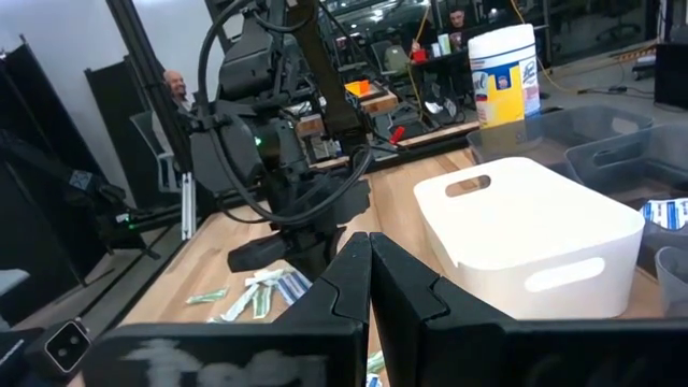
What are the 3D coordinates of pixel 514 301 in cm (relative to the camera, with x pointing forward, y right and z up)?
(26.0, 12.9, -8.3)

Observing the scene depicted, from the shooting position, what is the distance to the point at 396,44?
366.3cm

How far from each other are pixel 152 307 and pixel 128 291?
2291 millimetres

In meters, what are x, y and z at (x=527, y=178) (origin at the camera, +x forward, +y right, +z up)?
(0.409, 0.218, 0.015)

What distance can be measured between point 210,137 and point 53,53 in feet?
13.86

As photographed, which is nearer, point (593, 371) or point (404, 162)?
point (593, 371)

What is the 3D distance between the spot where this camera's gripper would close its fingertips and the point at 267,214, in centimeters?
20.2

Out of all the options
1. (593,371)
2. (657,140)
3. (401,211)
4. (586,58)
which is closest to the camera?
(593,371)

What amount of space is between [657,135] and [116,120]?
13.561 ft

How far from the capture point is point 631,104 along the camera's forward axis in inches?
122.38

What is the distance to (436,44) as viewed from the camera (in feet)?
11.65

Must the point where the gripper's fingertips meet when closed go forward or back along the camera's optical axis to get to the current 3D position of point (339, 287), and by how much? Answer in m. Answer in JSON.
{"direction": "back", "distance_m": 0.040}

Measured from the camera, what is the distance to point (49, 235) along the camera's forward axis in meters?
2.44

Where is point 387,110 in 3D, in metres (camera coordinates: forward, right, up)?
(1.666, 0.215, 0.389)

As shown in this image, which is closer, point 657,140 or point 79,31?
point 657,140

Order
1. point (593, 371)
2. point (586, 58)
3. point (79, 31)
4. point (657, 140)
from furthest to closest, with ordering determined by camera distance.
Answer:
point (586, 58), point (79, 31), point (657, 140), point (593, 371)

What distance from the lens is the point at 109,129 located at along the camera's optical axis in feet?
11.62

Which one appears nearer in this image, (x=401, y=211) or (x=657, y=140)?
(x=657, y=140)

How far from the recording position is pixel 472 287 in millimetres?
268

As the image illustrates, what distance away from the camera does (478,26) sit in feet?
11.80

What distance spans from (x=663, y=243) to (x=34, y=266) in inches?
127.72

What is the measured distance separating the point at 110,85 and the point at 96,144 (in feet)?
2.08

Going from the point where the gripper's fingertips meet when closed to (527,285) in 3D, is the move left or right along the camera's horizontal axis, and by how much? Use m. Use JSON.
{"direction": "right", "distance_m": 0.125}

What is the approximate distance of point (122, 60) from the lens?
343.3 cm

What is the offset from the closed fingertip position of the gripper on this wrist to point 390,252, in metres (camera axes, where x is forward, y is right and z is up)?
(-0.020, 0.002, 0.003)

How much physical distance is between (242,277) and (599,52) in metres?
5.34

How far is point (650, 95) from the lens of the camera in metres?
3.20
